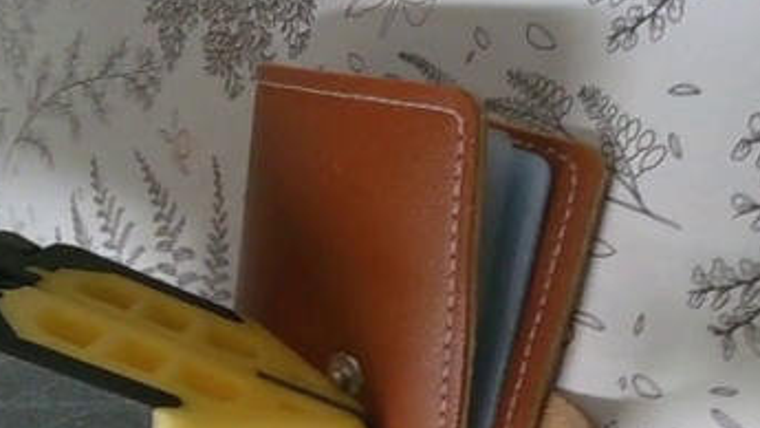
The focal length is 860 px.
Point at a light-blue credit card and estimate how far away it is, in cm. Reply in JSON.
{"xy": [512, 272], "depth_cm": 13.8}
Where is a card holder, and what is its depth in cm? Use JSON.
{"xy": [364, 305], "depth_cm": 15.0}
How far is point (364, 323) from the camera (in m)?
0.151
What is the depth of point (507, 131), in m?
0.144
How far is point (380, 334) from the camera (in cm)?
14.8
